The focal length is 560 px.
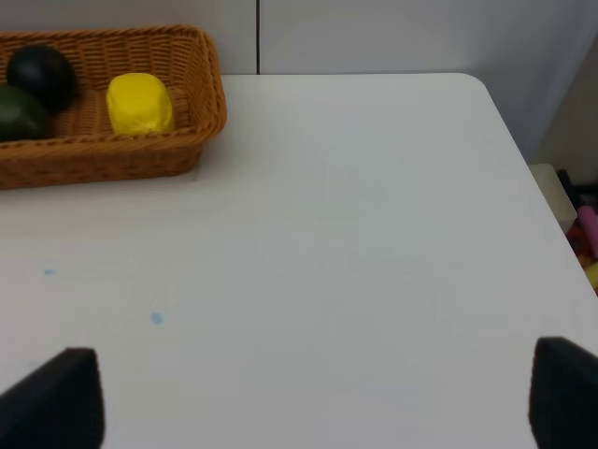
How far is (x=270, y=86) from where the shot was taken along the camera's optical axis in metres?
0.668

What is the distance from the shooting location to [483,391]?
0.411 meters

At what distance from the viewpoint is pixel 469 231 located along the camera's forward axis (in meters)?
0.521

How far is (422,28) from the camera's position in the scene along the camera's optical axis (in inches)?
25.92

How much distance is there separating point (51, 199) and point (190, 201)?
0.125 meters

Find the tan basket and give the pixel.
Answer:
(201, 130)

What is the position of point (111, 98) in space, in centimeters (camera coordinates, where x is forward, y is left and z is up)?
(51.2, 16.8, 11.6)

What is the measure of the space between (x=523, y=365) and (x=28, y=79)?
0.504m

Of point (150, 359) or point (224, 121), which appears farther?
point (224, 121)

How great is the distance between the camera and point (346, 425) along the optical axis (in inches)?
15.29

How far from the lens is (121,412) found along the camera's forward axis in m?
0.387

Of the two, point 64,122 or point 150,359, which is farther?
point 64,122

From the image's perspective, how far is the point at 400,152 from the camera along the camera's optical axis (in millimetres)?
596

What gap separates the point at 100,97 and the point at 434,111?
37.0cm

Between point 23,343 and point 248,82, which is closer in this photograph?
point 23,343

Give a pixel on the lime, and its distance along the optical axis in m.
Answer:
(20, 111), 0.509 m

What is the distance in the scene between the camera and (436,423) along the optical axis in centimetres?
39.3

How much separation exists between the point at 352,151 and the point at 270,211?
0.126 meters

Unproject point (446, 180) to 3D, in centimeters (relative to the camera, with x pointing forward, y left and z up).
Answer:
(56.8, -14.9, 4.8)
